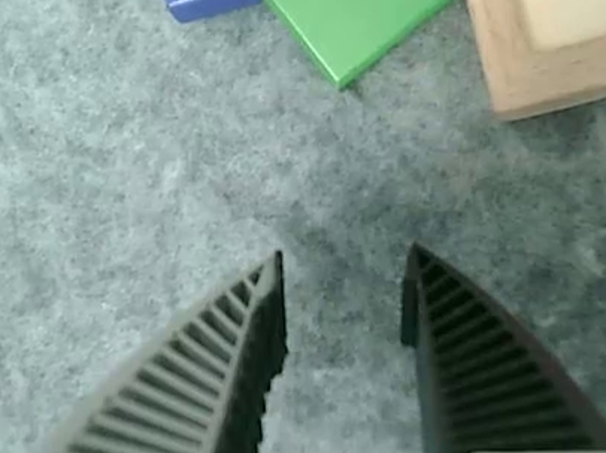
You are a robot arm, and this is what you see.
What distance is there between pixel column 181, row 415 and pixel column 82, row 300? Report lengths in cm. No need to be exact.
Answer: about 8 cm
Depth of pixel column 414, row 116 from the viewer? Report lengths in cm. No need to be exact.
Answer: about 14 cm
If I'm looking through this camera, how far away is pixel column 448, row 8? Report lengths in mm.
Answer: about 144 mm
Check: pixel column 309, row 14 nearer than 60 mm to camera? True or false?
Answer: false
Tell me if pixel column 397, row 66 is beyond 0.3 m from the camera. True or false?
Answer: false
